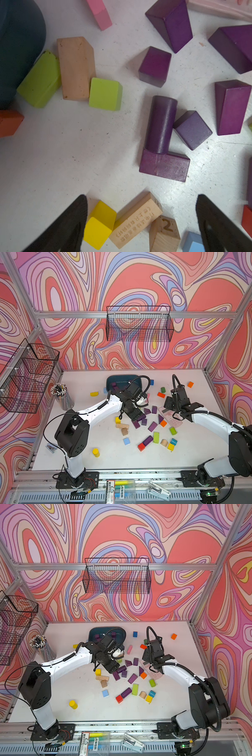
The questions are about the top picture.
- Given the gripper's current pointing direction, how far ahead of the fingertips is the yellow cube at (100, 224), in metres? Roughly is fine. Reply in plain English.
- The remaining forward travel before the fingers are even with the yellow cube at (100, 224) is 0.03 m.
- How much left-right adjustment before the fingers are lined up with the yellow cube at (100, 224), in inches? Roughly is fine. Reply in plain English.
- In the left-right direction, the yellow cube at (100, 224) is displaced from the claw by 2 in to the left.
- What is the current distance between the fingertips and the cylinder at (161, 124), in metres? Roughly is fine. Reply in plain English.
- The Euclidean distance from the gripper fingertips to the cylinder at (161, 124) is 0.08 m.
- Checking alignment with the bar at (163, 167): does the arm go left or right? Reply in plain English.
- Relative to the end effector, the bar at (163, 167) falls on the right.
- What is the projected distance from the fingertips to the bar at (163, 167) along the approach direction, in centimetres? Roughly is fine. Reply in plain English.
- The forward distance from the fingertips along the gripper's axis to the bar at (163, 167) is 7 cm.
